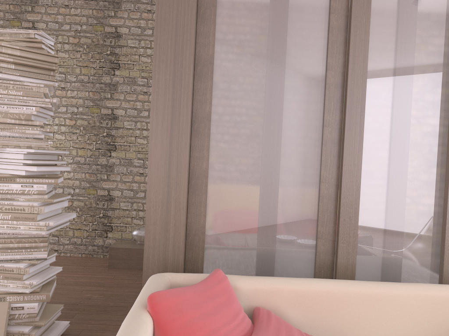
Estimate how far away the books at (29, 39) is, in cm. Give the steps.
Opposite edges: (0, 35), (53, 42)
Physical span: about 36.4 cm
Span in pixels = sqrt((53 - 0)^2 + (42 - 35)^2) = 53 px
Focal length: about 390 px
Depth = focal length * physical span / span in pixels = 390 * 36.4 / 53 = 267.8 cm
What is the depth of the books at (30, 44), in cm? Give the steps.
Opposite edges: (0, 40), (53, 47)
Physical span: about 36.5 cm
Span in pixels = sqrt((53 - 0)^2 + (47 - 40)^2) = 53 px
Depth = focal length * physical span / span in pixels = 390 * 36.5 / 53 = 268.6 cm
